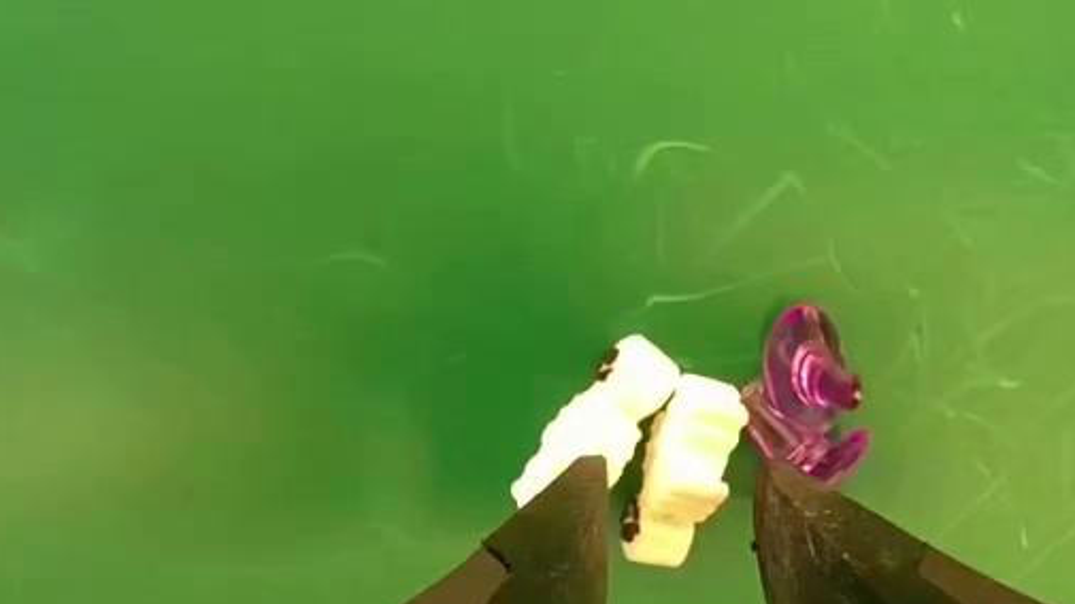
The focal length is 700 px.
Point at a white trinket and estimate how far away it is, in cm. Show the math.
Pixel: (675, 473)
Opposite edges: (664, 567), (709, 379)
Size in pixels = √((709 − 664)² + (567 − 379)²) = 193 px
Real size ≈ 3.5 cm
Depth = focal length × real size ÷ size in pixels = 700 × 3.5 ÷ 193 = 12.7 cm
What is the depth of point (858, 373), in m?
0.128
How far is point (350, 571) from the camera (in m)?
0.126
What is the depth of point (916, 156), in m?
0.121
